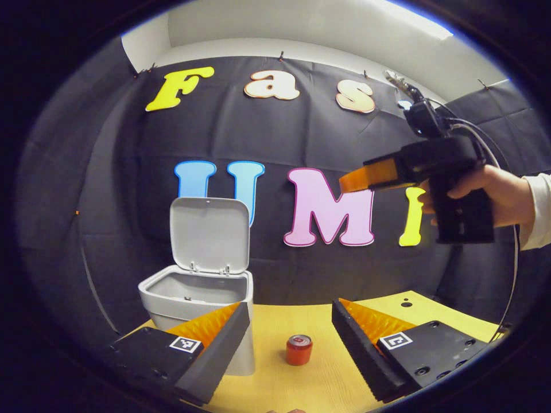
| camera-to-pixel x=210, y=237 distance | 41.1 cm |
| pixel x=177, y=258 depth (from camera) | 39.9 cm |
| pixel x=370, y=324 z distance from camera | 7.8 cm |
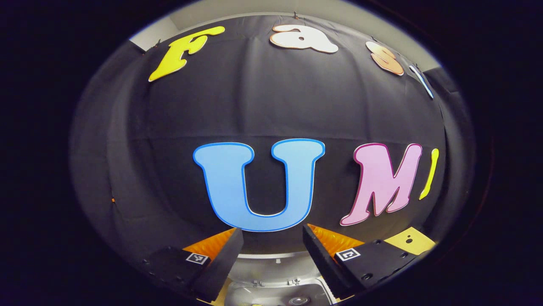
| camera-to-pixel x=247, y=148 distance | 31.2 cm |
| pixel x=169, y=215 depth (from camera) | 37.3 cm |
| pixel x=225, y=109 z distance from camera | 30.2 cm |
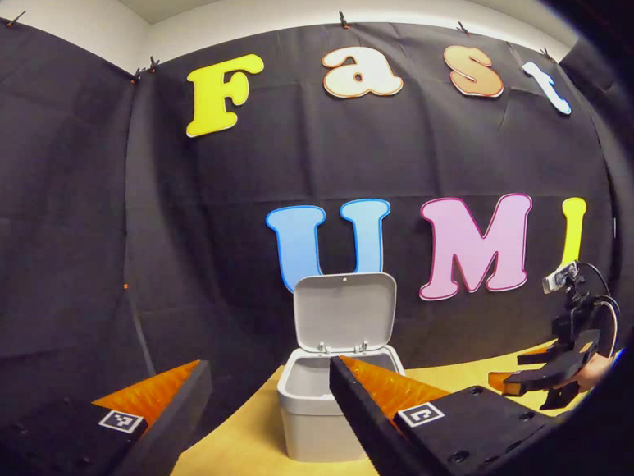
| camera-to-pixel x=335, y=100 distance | 66.1 cm |
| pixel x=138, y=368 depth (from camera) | 60.5 cm |
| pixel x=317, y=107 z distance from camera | 66.8 cm |
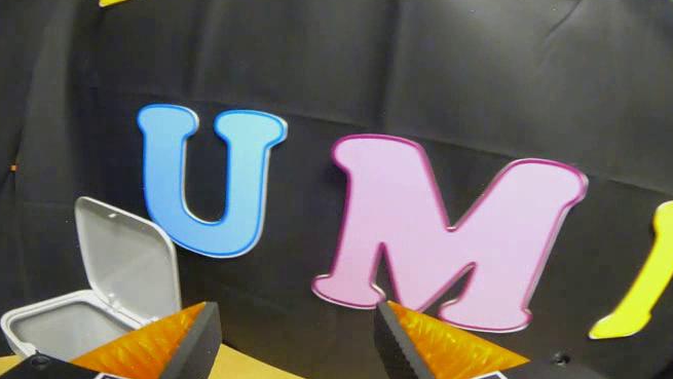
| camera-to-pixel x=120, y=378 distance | 6.4 cm |
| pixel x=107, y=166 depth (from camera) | 74.1 cm |
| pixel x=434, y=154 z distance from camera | 49.2 cm |
